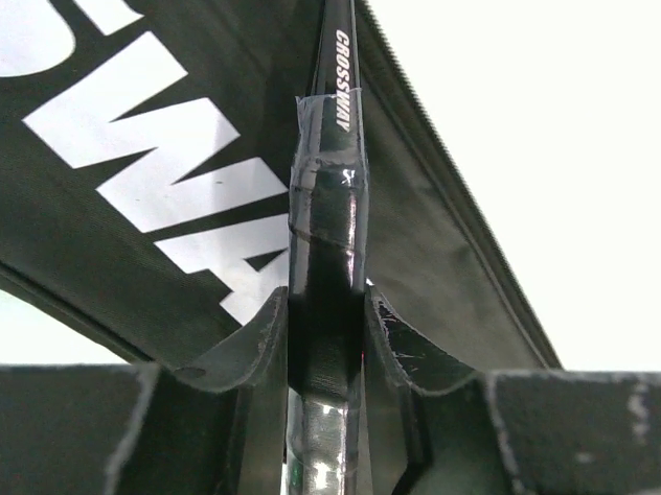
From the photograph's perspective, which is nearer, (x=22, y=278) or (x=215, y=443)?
(x=215, y=443)

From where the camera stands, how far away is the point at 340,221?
0.121 meters

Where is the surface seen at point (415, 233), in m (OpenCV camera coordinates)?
(0.034, -0.006, 0.163)

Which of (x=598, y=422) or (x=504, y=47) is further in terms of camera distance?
(x=504, y=47)

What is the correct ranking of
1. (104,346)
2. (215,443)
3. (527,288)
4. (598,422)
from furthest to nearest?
(527,288) > (104,346) > (215,443) > (598,422)

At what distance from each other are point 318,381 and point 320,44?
10.1cm

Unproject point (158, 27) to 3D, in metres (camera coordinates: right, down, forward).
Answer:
(-0.057, -0.073, 0.135)

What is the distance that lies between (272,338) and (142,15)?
0.114 meters

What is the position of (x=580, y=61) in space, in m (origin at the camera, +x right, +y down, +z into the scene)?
(0.102, -0.076, 0.165)

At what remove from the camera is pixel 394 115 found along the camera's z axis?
5.96 inches

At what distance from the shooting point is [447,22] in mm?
154

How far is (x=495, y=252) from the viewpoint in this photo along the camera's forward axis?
0.569ft

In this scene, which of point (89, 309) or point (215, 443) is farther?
point (89, 309)

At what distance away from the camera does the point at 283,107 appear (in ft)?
0.477

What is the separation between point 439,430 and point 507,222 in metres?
0.148

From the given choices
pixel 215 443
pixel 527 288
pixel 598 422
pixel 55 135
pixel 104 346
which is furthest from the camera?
pixel 527 288

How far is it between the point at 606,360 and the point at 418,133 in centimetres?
15.5

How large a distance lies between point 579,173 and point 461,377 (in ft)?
0.480

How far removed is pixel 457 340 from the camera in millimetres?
177

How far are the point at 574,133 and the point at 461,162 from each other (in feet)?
0.170

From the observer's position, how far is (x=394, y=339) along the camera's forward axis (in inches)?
3.76

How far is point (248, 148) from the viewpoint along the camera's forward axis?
148 millimetres

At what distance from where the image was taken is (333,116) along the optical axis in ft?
0.394
